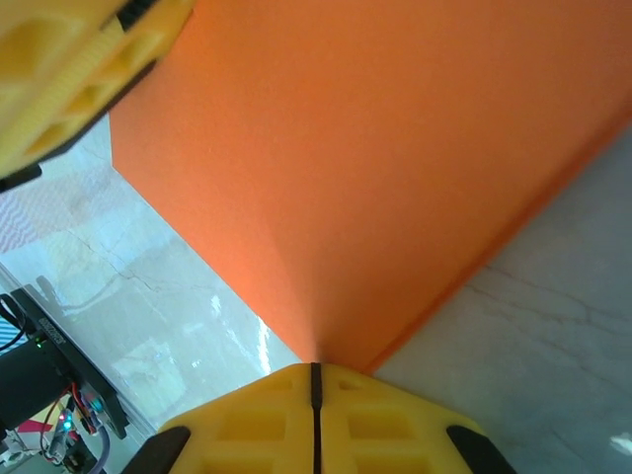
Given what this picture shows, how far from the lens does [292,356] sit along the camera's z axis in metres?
0.10

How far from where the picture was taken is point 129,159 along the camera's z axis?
0.11 m

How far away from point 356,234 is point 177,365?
0.442 feet

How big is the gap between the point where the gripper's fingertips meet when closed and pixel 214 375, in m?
0.07

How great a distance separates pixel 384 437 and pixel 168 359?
0.13 m

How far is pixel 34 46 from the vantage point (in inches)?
1.78

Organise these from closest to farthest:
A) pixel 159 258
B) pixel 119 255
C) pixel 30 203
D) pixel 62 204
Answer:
1. pixel 159 258
2. pixel 119 255
3. pixel 62 204
4. pixel 30 203

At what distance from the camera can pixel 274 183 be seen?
0.08m

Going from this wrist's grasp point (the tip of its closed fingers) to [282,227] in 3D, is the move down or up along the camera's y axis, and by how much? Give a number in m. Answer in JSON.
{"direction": "up", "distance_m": 0.037}

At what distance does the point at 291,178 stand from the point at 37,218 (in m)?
0.21

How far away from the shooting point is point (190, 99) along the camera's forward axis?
82 mm

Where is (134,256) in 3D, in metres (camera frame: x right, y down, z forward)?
(-0.066, 0.007, 0.144)

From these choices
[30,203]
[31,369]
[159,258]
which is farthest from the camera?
[31,369]

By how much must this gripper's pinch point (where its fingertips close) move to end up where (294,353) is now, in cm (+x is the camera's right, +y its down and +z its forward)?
(-0.6, -0.5, 0.7)

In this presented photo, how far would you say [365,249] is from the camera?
68 mm

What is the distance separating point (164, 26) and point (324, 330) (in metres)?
0.07

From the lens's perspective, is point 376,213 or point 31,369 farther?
point 31,369

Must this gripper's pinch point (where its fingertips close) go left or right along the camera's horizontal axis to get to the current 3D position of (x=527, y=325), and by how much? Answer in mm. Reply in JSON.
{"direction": "right", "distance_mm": 29}

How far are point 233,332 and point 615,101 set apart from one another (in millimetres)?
105

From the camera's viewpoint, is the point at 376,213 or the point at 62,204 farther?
the point at 62,204

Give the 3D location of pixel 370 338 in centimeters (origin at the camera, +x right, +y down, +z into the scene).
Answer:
(1.2, 2.0, 7.8)

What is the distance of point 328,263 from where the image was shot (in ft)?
0.25

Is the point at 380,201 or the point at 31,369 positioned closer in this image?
the point at 380,201

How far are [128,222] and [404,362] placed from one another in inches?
4.09

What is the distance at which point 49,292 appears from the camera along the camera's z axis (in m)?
0.30

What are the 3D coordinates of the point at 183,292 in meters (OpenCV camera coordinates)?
(-0.043, 0.018, 0.130)

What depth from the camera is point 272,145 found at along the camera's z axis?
7.2 cm
